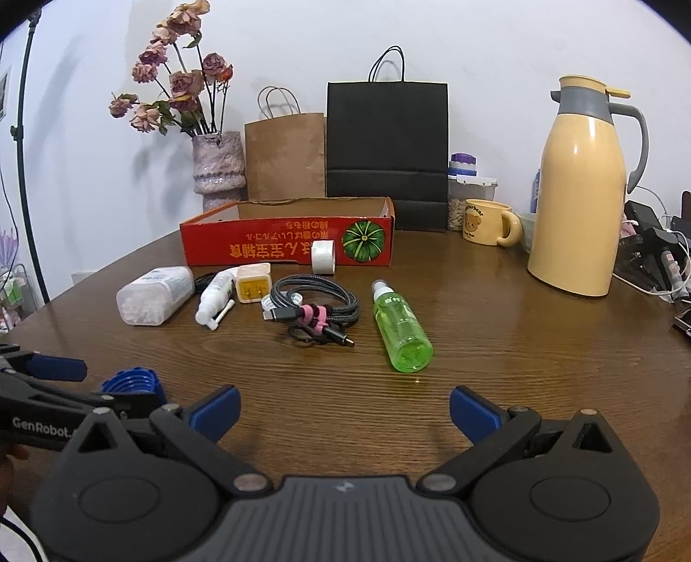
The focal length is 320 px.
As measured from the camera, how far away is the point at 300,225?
1.420 feet

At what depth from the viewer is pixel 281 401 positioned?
0.704ft

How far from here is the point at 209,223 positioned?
440 mm

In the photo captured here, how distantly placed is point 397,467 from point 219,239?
414mm

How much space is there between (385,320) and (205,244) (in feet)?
1.105

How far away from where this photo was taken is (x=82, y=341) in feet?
0.907

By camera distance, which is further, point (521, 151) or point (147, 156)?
point (147, 156)

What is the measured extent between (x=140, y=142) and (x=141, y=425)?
1.067 metres

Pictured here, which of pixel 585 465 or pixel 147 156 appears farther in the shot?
pixel 147 156

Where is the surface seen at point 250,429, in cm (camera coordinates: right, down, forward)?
(-6.2, 7.6, 19.1)

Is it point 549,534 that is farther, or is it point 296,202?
point 296,202

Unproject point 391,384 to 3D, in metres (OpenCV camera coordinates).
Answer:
(0.032, 0.053, 0.230)

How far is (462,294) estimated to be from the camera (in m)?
0.370

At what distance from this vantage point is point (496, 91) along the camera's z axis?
58.3 centimetres

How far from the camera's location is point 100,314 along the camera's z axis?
336mm

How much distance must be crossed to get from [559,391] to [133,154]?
3.856 ft

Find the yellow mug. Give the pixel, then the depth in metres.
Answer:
(486, 223), 0.554 metres

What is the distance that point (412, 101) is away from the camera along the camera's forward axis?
546 mm
